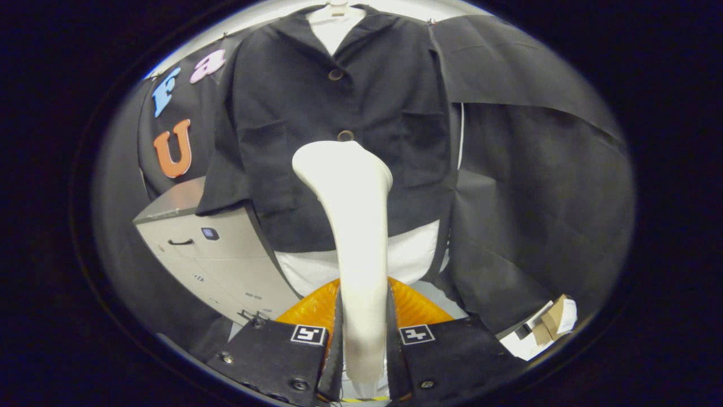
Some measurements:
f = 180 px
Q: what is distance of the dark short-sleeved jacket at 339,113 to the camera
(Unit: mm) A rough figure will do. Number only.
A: 245
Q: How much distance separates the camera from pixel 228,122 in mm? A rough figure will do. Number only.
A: 265
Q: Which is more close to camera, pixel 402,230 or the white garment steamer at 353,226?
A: white garment steamer at 353,226
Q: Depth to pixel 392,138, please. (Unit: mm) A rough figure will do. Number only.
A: 280
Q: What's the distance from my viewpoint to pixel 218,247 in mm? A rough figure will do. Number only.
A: 303
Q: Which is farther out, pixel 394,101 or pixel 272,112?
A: pixel 394,101
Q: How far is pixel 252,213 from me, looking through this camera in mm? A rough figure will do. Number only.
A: 290
